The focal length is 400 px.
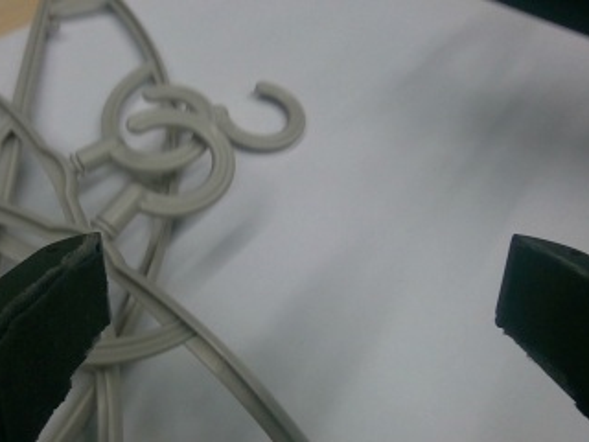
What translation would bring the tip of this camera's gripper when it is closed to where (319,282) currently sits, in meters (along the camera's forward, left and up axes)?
(0.109, -0.012, -0.027)

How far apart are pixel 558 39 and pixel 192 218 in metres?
0.405

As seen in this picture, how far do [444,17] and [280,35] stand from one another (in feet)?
0.574

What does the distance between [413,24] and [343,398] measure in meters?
0.350

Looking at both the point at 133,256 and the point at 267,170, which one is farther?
the point at 267,170

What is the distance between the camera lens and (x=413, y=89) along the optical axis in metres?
0.333

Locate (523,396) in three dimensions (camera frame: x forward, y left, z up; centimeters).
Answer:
(20.5, -11.3, -8.7)

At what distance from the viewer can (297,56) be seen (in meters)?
0.338

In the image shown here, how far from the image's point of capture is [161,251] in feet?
0.699

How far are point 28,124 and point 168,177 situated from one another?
94 mm

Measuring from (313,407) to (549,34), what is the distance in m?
0.430

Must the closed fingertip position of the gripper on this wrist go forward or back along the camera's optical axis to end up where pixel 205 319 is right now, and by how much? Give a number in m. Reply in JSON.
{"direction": "forward", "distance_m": 0.087}

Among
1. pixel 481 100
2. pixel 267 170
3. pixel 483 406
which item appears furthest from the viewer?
pixel 481 100

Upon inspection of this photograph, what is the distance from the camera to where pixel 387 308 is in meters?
0.220

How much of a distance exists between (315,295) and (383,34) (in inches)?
10.79

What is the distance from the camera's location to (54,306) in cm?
6.6

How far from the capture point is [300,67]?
330mm

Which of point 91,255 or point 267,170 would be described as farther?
point 267,170

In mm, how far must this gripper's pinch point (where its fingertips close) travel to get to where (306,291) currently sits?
109

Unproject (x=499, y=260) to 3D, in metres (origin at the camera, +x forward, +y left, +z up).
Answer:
(0.249, -0.123, -0.024)

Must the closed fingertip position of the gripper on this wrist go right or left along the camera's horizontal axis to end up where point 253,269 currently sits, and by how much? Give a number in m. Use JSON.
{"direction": "left", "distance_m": 0.025}

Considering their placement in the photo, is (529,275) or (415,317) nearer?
(529,275)

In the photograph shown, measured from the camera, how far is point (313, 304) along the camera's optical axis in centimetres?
21.5

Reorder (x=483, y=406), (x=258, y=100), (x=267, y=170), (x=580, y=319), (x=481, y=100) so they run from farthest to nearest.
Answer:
1. (x=481, y=100)
2. (x=258, y=100)
3. (x=267, y=170)
4. (x=483, y=406)
5. (x=580, y=319)

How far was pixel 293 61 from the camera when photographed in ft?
1.091

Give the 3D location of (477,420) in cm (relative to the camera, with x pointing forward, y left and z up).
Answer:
(19.5, -8.7, -9.5)

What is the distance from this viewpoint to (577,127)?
13.16 inches
